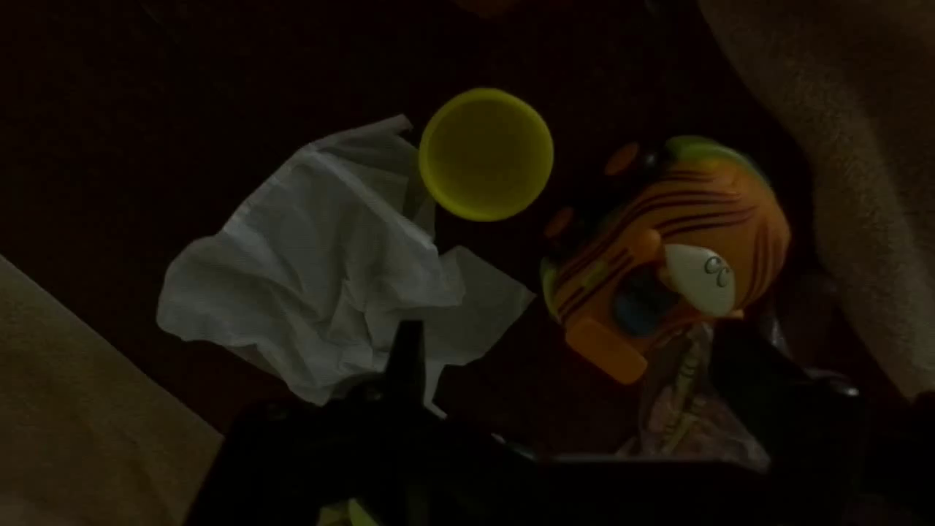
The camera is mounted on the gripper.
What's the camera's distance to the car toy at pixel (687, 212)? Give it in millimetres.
Around 232 millimetres.
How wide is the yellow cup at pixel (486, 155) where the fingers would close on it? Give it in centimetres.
Looks like 5.9 centimetres.
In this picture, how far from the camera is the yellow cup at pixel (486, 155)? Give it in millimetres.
About 260 millimetres from the camera.
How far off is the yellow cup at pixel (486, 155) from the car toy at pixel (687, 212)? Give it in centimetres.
Somewhere around 9.6 centimetres.
